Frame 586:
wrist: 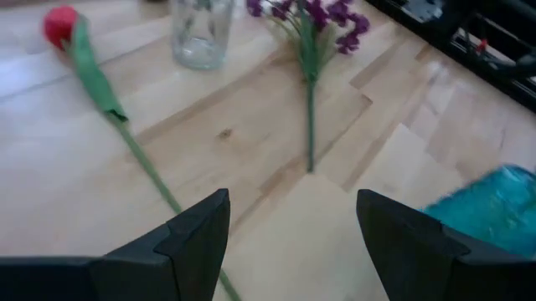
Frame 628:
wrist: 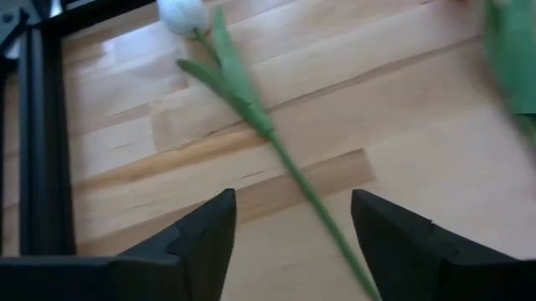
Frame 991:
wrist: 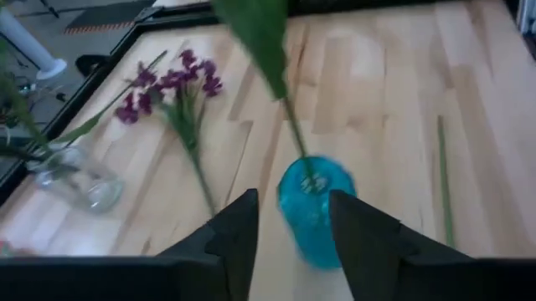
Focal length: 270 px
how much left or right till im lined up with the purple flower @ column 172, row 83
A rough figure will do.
17 cm to the left
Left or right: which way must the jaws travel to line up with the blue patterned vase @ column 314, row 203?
right
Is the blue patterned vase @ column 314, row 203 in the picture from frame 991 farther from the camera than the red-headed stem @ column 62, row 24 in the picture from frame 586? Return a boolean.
false
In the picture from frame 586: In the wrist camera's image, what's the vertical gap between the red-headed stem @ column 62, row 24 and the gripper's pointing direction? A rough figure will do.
8 cm up
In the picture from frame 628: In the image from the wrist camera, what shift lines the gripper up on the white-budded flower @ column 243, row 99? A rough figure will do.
3 cm to the left and 3 cm up
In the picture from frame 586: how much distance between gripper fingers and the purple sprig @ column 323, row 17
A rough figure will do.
37 cm
